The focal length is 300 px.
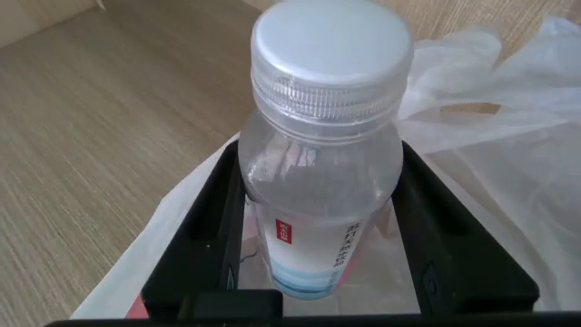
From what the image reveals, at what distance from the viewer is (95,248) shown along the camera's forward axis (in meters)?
0.241

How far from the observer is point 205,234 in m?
0.083

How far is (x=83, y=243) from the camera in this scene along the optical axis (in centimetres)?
24.4

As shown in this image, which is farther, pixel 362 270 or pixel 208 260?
pixel 362 270

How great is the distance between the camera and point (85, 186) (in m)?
0.270

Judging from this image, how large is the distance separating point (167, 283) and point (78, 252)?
0.752ft

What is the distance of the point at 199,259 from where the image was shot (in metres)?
0.075

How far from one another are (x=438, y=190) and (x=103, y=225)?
0.265 m

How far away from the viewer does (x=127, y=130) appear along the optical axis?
0.301 metres

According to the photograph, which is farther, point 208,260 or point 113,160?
point 113,160

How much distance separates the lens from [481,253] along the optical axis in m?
0.073

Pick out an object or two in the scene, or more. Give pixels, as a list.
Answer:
- clear water bottle [323,182]
- cap [331,45]

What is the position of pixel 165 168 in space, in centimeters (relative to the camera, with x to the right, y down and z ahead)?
(-11.7, 0.6, 27.7)

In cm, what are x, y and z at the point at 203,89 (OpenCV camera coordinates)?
(-9.5, -8.1, 32.7)

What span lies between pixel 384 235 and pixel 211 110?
0.210m

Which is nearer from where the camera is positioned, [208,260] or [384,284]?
[208,260]

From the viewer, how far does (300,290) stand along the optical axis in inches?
5.88

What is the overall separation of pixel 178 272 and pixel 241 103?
0.859ft
